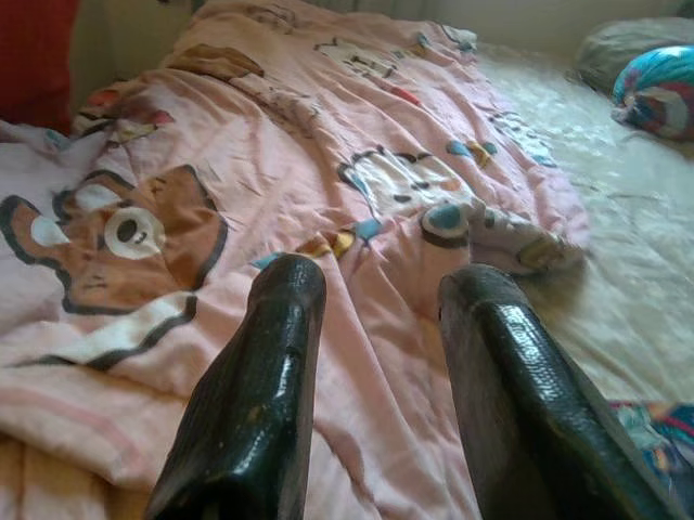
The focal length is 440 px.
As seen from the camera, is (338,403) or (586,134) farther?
(586,134)

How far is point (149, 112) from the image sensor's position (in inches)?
22.93

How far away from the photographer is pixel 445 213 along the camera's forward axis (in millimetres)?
360

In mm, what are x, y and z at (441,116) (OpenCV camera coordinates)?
(164, -256, 782)

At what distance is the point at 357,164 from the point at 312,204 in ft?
0.396

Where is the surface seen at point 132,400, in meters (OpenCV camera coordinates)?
(-0.119, 0.078, 0.239)

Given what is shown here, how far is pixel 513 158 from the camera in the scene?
0.718 metres

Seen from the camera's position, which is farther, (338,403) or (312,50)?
(312,50)

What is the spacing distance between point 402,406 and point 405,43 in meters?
1.020

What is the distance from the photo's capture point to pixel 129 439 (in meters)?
0.220

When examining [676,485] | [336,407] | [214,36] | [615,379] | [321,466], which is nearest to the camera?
[321,466]

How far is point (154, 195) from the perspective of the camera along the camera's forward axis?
17.34 inches

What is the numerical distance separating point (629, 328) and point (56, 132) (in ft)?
2.500

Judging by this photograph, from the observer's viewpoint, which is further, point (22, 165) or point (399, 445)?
point (22, 165)

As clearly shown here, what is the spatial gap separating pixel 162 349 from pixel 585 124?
1.016 m

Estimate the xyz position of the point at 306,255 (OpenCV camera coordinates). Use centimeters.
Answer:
(-3.9, -0.4, 38.9)

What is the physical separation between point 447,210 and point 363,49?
0.786 m

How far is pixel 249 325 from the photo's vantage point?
74 millimetres

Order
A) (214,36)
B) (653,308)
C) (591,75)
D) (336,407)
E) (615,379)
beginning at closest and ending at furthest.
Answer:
(336,407)
(615,379)
(653,308)
(214,36)
(591,75)

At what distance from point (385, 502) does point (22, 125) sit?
59.3 centimetres

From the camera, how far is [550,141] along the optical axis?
0.853 meters

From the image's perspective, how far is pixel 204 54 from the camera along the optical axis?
2.624 ft

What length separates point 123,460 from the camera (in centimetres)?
21.3
